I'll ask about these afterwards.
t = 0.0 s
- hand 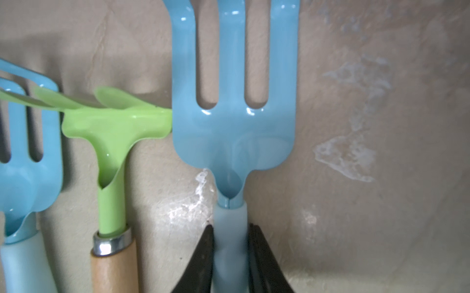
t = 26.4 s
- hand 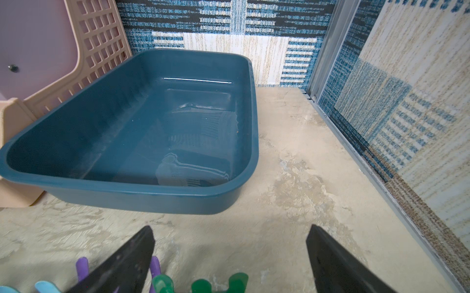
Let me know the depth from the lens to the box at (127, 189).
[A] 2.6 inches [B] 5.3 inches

B

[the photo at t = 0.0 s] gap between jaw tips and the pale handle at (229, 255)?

0.6 inches.

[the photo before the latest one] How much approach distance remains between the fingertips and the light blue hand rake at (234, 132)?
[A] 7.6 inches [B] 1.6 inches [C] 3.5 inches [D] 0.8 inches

D

